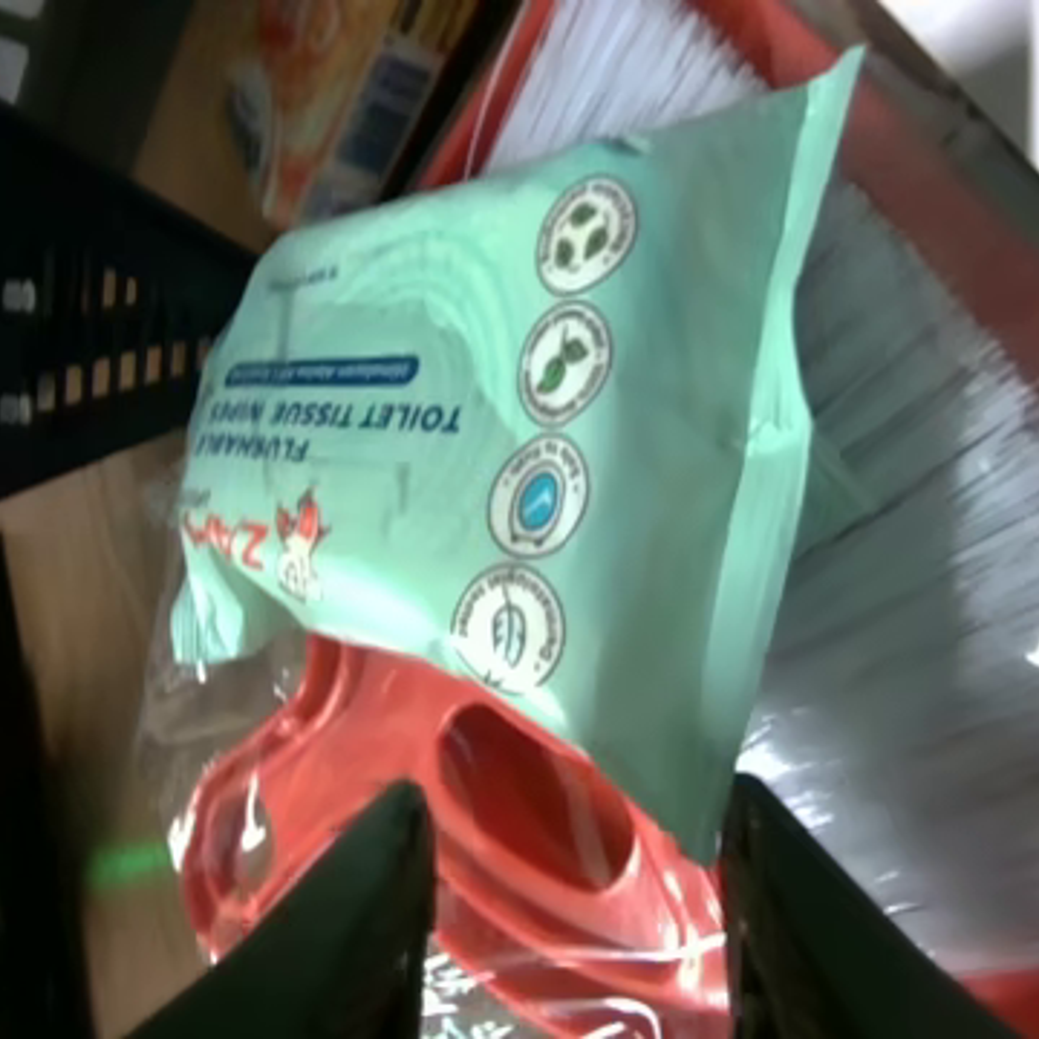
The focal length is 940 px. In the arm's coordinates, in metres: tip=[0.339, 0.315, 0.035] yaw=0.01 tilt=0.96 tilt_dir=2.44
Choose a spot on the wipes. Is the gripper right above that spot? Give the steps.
Wipes: at (506, 434)
Spot straight below the gripper: (798, 809)
Gap right in the image ≈ -0.019 m
Gap up in the image ≈ 0.048 m
Image right, in the arm's axes = (cos(yaw), sin(yaw)) = (cos(0.01), sin(0.01)) = (1.000, 0.010)
Image up, in the arm's axes = (-sin(yaw), cos(yaw)) = (-0.010, 1.000)
Move = gap right · image right + gap up · image up = -0.019 · (1.000, 0.010) + 0.048 · (-0.010, 1.000) = (-0.019, 0.048) m
New position = tip + move = (0.339, 0.315) + (-0.019, 0.048) = (0.320, 0.363) m
Distance to move = √((-0.019)² + 0.048²) = 0.052 m
Lined up (within 0.02 m)? 0.052 ≥ 0.02, so no
